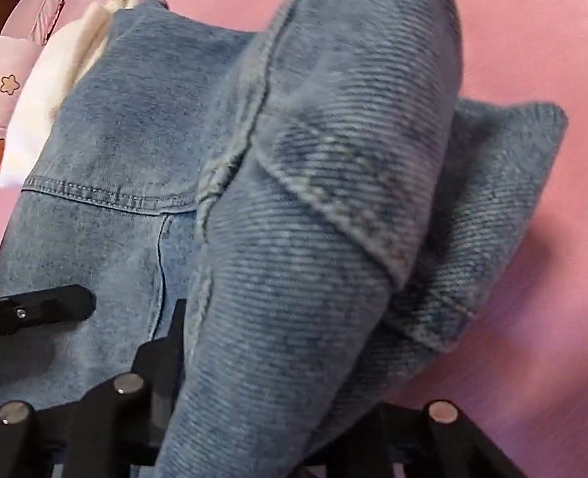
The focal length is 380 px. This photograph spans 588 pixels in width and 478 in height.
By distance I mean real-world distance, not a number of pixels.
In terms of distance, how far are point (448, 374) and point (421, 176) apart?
0.361 ft

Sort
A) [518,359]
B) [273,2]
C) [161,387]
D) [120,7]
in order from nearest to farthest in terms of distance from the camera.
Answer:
1. [161,387]
2. [518,359]
3. [273,2]
4. [120,7]

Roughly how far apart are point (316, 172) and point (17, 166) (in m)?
0.597

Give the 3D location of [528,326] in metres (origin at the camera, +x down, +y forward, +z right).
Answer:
(0.035, 0.123, 0.092)

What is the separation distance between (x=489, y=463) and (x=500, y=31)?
0.624 ft

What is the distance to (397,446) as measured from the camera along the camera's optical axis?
0.234 feet

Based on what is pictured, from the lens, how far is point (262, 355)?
5.5 centimetres

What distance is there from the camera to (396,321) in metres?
0.069

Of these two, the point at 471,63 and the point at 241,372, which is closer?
the point at 241,372

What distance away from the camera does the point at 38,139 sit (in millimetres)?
443

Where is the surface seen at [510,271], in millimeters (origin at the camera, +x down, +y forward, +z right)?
(14, 132, 86)

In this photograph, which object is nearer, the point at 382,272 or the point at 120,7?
the point at 382,272

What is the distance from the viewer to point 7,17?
110.1cm

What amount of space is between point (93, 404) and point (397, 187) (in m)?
0.073

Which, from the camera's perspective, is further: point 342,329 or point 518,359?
point 518,359

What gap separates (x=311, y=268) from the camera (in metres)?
0.054

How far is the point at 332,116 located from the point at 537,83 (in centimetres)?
14.9

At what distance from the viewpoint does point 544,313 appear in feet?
0.396

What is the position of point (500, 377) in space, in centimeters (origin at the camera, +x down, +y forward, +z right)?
(5.4, 12.4, 8.1)

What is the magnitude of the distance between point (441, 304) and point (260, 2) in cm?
30.5

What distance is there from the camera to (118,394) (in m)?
0.072

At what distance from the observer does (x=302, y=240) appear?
5.4 centimetres

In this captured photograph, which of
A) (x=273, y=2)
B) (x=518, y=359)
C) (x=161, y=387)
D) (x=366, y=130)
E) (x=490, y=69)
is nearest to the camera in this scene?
(x=366, y=130)
